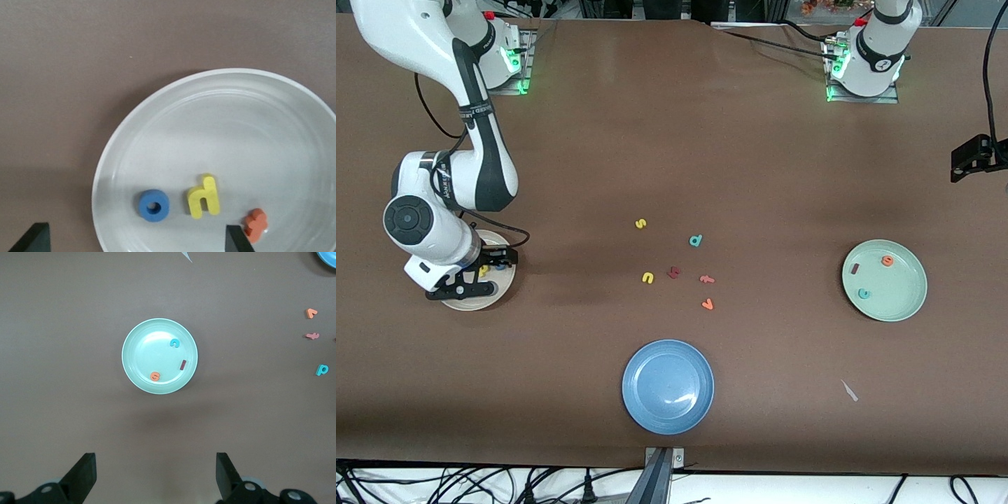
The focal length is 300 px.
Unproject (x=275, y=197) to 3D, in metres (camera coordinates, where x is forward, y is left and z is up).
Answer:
(0.248, -0.088, -0.059)

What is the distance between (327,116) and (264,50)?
0.066m

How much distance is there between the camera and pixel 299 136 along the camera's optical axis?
232 mm

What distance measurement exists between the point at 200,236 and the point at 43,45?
194 millimetres

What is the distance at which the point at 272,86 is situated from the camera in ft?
0.695

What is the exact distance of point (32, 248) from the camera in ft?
0.419

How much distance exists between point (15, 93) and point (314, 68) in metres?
0.227

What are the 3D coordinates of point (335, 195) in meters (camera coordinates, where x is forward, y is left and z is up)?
(0.237, -0.132, -0.055)

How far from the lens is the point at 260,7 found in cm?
21.7

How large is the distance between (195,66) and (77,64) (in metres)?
0.087

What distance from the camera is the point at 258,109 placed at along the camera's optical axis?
0.225 metres

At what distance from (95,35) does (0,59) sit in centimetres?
7.1

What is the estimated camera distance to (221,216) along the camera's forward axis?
248mm

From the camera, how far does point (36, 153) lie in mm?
228

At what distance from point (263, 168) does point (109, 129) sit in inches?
4.94

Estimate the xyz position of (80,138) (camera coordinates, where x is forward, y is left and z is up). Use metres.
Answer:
(0.228, 0.067, -0.009)

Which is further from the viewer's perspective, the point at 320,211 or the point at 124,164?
the point at 320,211

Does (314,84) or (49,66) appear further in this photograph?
(314,84)

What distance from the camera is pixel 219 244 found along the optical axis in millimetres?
254

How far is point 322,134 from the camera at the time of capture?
0.225m

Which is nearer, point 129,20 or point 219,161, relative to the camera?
point 129,20
